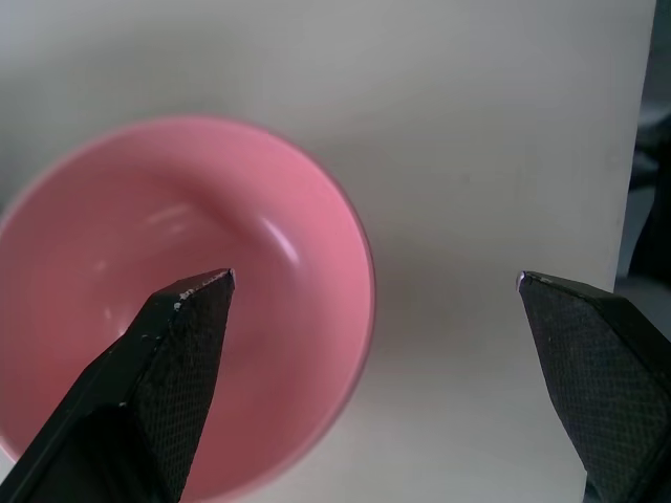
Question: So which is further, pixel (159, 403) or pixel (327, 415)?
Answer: pixel (327, 415)

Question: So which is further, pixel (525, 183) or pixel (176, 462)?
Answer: pixel (525, 183)

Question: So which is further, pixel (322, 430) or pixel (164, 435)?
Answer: pixel (322, 430)

